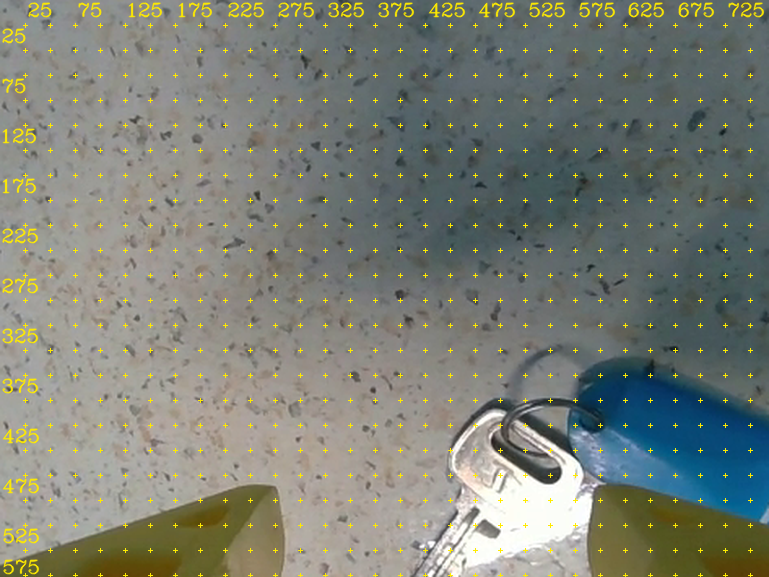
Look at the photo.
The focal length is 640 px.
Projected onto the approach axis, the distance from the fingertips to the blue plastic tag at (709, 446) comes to 1.8 cm.
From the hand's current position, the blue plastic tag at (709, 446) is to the right.
